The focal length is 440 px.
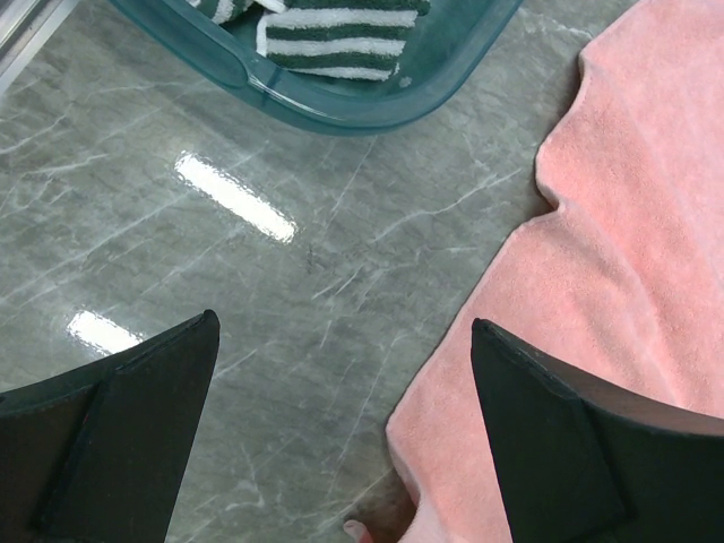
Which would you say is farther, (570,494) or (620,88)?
(620,88)

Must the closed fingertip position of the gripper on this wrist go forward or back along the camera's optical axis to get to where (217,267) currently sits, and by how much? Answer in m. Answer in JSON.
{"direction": "forward", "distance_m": 0.131}

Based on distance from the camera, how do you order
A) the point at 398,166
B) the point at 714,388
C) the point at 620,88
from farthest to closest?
the point at 714,388
the point at 620,88
the point at 398,166

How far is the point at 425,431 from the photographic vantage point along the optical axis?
1.053 ft

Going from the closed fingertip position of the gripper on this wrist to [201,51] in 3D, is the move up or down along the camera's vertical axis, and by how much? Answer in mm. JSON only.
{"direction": "up", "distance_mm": 121}

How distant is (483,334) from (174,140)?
0.744 feet

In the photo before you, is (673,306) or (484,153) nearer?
(484,153)

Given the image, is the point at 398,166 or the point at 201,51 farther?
the point at 398,166

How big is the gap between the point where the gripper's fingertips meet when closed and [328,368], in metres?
0.160

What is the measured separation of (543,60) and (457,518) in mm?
355

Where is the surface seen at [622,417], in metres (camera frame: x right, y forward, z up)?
(0.042, 0.070, -0.023)

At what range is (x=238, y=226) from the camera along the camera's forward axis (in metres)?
0.283

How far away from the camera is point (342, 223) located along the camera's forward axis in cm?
30.1

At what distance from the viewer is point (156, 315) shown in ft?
0.891

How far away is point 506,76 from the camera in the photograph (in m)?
0.331

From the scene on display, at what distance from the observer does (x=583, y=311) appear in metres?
0.355

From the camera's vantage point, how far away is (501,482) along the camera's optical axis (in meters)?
0.118

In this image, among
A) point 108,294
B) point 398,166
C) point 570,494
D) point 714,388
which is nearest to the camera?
point 570,494

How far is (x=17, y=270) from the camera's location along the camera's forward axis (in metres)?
0.252

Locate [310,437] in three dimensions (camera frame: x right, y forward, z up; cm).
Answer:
(-3.4, 30.0, -11.0)

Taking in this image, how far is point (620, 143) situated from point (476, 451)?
26.3 centimetres

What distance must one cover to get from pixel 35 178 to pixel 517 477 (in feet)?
0.946

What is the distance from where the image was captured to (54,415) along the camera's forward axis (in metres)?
0.072

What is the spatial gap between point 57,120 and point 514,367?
0.283 m

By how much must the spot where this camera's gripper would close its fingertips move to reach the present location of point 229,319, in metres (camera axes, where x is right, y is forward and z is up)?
(-0.078, 0.134, -0.011)

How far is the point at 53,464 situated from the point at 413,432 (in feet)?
0.903

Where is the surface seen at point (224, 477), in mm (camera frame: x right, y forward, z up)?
(-88, 285, -132)
